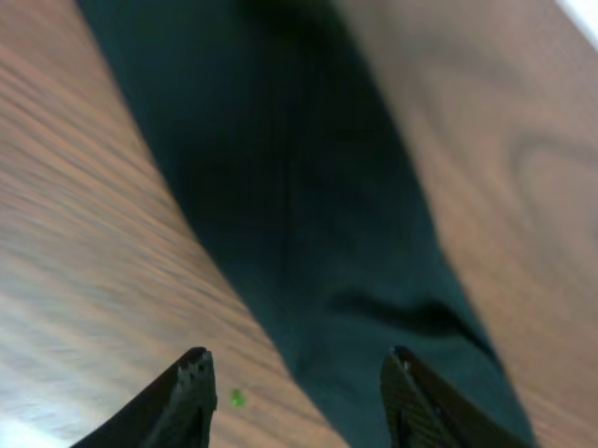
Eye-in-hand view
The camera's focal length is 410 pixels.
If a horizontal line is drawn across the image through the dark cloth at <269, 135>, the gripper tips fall below it.
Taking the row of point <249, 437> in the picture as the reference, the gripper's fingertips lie above it.
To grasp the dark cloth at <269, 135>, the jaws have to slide left.
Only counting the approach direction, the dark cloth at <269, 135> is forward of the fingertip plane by 10.9 cm.
